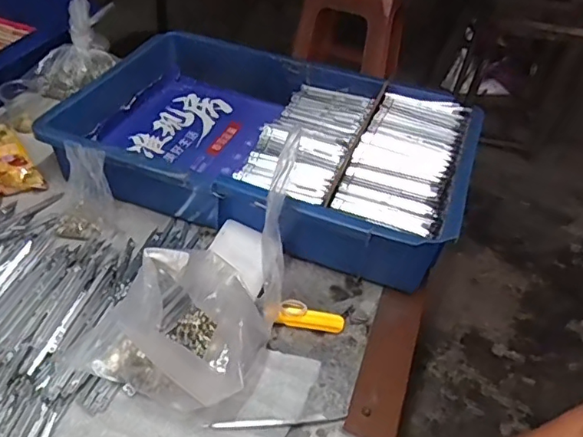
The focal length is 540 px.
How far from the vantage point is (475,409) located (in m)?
1.125

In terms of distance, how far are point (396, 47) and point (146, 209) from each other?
1.405m

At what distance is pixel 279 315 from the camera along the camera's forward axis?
47.4cm

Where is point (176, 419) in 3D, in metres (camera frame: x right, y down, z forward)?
(-0.084, 0.148, 0.394)

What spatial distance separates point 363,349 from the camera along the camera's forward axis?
0.467 m

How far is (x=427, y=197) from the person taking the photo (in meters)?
0.528

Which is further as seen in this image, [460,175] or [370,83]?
[370,83]

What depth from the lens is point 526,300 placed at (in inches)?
52.25

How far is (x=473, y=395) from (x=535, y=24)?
3.151 ft

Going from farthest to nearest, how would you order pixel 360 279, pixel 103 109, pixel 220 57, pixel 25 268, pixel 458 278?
pixel 458 278, pixel 220 57, pixel 103 109, pixel 360 279, pixel 25 268

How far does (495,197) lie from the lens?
63.24 inches

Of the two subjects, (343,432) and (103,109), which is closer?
(343,432)

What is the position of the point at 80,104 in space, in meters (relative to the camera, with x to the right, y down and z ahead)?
(-0.243, -0.131, 0.610)

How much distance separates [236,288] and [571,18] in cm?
138.3

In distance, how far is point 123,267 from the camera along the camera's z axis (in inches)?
19.50

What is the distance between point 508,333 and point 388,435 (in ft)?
3.177

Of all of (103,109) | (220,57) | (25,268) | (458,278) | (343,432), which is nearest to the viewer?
(343,432)

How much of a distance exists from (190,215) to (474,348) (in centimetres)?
90.5

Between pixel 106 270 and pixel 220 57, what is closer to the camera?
pixel 106 270

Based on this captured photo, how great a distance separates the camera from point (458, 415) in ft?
3.657

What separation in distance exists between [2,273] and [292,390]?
0.262 meters

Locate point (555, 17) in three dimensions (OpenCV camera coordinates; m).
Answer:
(0.681, -0.522, 1.458)

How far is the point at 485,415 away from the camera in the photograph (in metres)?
1.119
